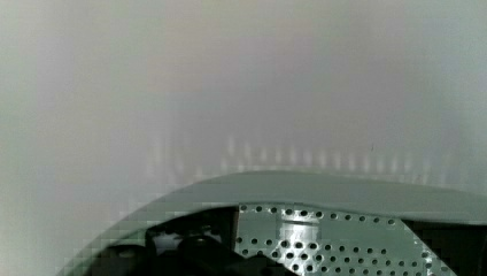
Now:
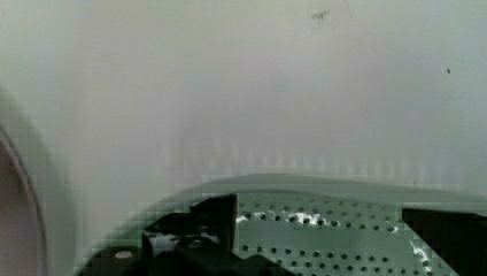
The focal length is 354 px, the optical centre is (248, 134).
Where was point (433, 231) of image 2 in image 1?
on the gripper
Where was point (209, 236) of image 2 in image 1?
on the gripper
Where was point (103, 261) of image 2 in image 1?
on the gripper
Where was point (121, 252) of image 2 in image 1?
on the gripper
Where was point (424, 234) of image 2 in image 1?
on the gripper
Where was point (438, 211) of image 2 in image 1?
on the gripper
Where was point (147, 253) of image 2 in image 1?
on the gripper
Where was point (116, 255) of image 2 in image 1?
on the gripper
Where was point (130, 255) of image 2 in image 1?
on the gripper
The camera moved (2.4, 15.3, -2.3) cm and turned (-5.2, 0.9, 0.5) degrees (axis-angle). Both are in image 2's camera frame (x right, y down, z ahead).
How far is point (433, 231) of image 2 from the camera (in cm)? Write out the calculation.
Match in image 1: it moves with the camera, so can't triangulate
Depth: about 14.6 cm
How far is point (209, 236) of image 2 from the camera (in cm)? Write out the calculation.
Match in image 1: it moves with the camera, so can't triangulate
Depth: about 11.3 cm
